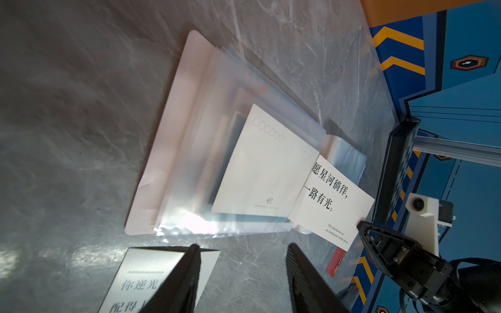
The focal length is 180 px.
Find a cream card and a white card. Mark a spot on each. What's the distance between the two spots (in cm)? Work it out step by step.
Cream card: at (147, 265), depth ≈ 14.3 cm
White card: at (333, 204), depth ≈ 26.5 cm
Offset across the image ≈ 21.3 cm
Depth offset = 26.5 - 14.3 = 12.2 cm
Straight-line distance = √(offset across the image² + depth offset²) = √(21.3² + 12.2²) = 24.5 cm
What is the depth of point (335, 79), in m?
0.26
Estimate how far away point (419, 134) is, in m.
0.67
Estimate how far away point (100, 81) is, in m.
0.10
